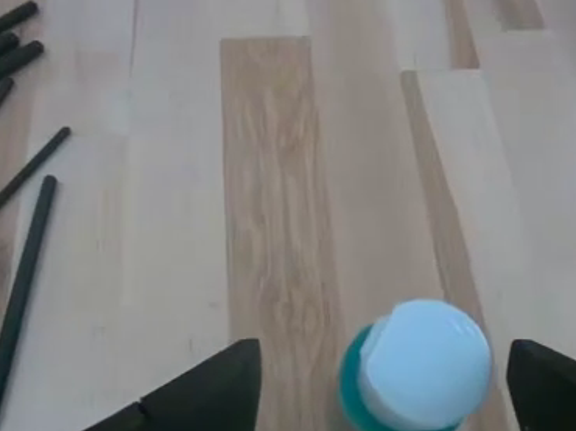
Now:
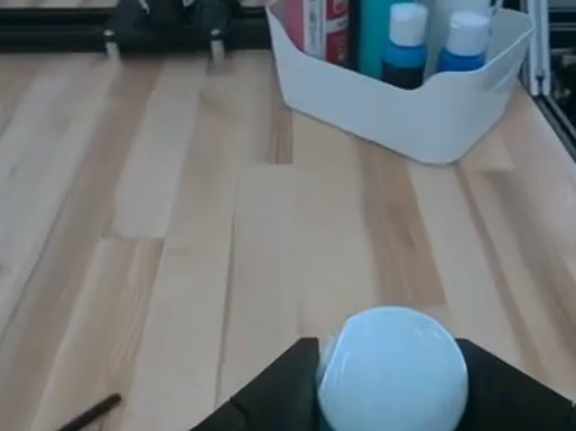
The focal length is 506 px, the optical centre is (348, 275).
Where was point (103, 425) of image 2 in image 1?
[22, 30]
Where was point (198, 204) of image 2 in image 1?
out of view
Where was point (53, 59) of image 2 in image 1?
out of view
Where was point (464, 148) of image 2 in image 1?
out of view
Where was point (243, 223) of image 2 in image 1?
out of view
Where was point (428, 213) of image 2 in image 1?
out of view
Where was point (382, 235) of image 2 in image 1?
out of view
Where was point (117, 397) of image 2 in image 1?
[32, 5]
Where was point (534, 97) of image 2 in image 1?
out of view
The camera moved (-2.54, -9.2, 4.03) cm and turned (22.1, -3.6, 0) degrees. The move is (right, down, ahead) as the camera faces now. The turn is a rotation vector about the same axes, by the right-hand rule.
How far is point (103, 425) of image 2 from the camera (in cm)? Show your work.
Match in image 1: (22, 30)
Lens distortion: small
Without the rotation = (22, 30) rotated by (-22.1, 3.6, 0) degrees = (94, 246)
Shift in y = 246 − 425 = -179 px
Pixels from centre = 246 − 275 = -29 px
Depth = (focal length × move down − pixels from centre × move ahead) ÷ shift = (506 × (-9.2) − (-29) × 4.03) ÷ (-179) = (-4655.2 − (-116.87)) ÷ (-179) = -4538.33 ÷ (-179) = 25.4 cm
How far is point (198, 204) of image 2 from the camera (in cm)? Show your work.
Match in image 1: out of view, so can't triangulate
Depth by eye ≈ 36.6 cm
